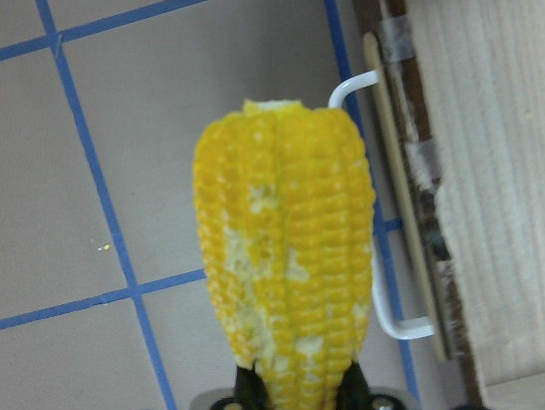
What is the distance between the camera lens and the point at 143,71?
409 mm

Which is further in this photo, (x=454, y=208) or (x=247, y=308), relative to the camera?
(x=454, y=208)

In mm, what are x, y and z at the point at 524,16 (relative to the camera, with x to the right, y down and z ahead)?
(160, -119, 296)

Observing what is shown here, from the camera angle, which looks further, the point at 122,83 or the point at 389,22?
the point at 122,83

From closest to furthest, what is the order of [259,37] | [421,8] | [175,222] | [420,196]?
[420,196] → [421,8] → [259,37] → [175,222]

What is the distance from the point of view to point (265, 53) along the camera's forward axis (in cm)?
40.7

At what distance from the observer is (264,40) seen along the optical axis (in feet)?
1.32

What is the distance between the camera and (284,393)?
0.13 m

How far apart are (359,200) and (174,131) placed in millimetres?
327

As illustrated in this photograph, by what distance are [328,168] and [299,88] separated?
0.31 m

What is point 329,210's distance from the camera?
0.391 ft

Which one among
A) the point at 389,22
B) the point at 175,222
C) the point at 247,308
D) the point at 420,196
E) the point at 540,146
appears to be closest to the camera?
the point at 247,308

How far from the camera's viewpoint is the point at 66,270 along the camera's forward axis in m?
0.46

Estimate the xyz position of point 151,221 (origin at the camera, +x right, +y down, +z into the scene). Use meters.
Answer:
(-0.116, 0.016, 0.445)

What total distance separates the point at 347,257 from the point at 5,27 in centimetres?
40.8

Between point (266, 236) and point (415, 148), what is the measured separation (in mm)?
162

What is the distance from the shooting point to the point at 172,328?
0.47m

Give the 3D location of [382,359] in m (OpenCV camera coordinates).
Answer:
(0.112, 0.159, 0.482)

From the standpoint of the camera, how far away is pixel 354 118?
420 millimetres

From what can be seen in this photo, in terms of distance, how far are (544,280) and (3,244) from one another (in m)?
0.47

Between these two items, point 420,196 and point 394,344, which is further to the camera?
point 394,344

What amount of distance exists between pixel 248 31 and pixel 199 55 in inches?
1.87

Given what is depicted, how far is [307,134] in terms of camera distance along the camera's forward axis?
11.8cm
